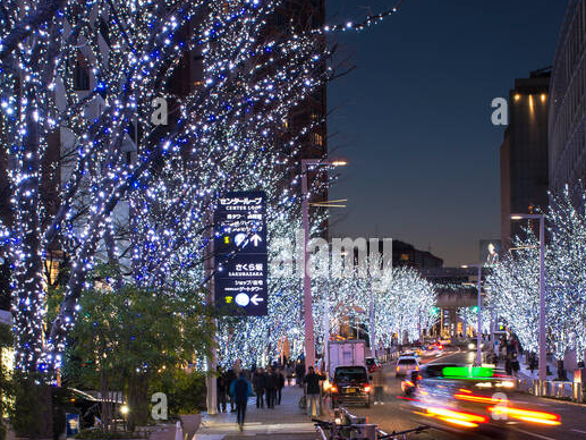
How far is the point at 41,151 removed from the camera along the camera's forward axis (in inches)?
575

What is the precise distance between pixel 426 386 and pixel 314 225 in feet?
31.8

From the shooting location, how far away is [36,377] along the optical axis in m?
13.9

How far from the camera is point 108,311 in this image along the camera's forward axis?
18132mm

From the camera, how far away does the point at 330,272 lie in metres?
74.4

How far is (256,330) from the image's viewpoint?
181 feet

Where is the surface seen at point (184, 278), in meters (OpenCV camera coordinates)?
(-3.11, 1.69, 31.29)

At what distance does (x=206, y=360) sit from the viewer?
81.5 ft

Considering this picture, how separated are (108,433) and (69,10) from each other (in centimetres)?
656

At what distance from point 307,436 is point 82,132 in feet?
50.0

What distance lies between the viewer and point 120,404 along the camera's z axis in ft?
65.7

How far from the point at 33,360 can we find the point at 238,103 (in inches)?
266

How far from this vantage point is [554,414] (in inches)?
1199

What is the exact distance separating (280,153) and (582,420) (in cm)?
1944

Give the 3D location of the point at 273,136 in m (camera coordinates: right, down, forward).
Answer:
(-0.71, -3.10, 41.56)

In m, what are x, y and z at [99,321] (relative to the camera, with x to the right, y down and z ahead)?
(-3.19, 1.68, 18.00)

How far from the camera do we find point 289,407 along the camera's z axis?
4948cm

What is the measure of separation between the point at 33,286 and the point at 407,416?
23.9m
